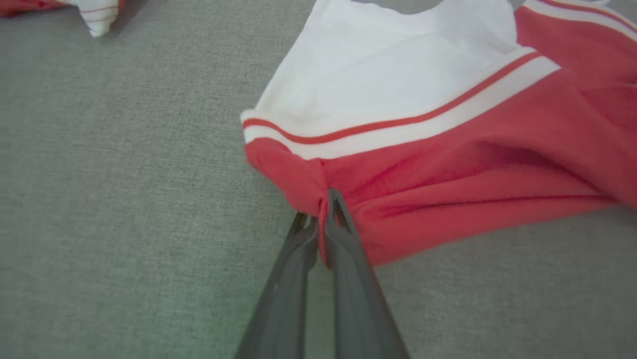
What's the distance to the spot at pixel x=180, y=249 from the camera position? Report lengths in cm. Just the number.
10.6
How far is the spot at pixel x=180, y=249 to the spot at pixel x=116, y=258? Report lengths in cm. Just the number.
2.8
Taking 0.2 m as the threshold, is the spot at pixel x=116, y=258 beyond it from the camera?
No
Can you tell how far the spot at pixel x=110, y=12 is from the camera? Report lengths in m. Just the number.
0.137
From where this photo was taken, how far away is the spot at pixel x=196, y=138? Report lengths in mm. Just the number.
122
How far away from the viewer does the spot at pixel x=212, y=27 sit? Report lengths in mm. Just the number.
152
